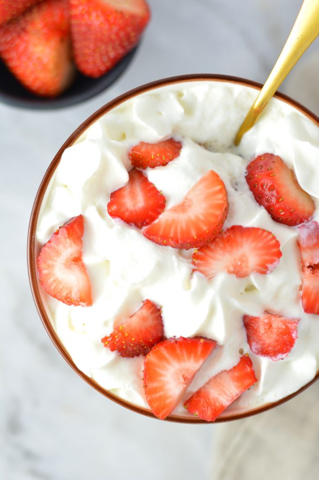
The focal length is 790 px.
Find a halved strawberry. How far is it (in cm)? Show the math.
Position in the image: (65, 266)
Edges: (63, 224), (67, 304)
Span in pixels = √((67 − 63)² + (304 − 224)²) = 80 px
Real span ≈ 2.9 cm
Depth = focal length × real span / span in pixels = 790 × 2.9 / 80 = 28.6 cm
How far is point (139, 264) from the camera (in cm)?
28.5
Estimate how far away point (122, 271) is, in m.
0.28
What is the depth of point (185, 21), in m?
0.37
